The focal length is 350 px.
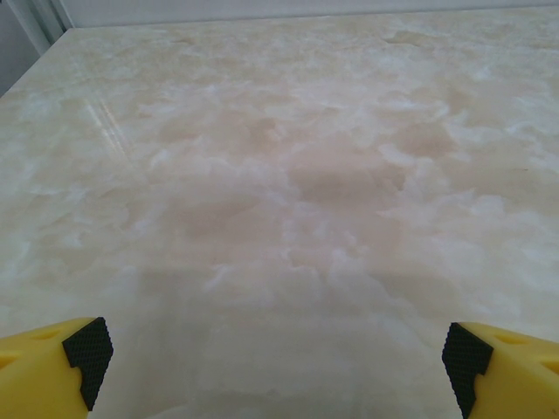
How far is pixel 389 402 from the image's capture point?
5.31 inches

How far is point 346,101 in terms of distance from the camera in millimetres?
262

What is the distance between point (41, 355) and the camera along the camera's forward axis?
0.070 m

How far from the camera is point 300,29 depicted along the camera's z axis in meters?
0.346

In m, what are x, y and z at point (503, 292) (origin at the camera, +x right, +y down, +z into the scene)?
(0.107, 0.038, 0.159)

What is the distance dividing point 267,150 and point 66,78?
227 mm

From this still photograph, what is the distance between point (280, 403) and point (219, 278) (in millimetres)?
66

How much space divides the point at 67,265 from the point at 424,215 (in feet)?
0.656

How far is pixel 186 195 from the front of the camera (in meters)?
0.215

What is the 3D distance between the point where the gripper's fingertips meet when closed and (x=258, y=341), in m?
0.065

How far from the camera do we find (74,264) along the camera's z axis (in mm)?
188

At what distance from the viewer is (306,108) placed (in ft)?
0.856

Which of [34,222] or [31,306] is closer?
[31,306]

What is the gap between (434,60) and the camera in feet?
0.947

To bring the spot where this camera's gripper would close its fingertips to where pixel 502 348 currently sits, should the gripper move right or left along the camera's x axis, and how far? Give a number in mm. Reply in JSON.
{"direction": "right", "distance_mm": 49}

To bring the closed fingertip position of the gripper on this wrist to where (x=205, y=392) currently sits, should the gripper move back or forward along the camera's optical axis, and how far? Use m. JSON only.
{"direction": "forward", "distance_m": 0.049}

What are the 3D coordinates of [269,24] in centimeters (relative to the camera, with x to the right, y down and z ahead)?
(-0.5, -19.7, 35.8)

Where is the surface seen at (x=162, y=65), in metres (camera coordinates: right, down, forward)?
(-0.105, -0.138, 0.322)

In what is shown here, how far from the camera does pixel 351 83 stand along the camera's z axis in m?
0.277

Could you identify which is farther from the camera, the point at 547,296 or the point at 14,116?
the point at 14,116

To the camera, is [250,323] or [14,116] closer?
[250,323]

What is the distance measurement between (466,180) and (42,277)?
0.248 m

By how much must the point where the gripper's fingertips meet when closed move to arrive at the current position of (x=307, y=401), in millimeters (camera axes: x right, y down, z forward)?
(13, 42, 44)

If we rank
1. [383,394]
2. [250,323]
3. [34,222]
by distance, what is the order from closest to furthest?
[383,394] < [250,323] < [34,222]

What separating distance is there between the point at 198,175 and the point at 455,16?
30.8cm

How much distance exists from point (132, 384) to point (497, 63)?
1.118ft

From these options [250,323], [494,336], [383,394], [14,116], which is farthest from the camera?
[14,116]
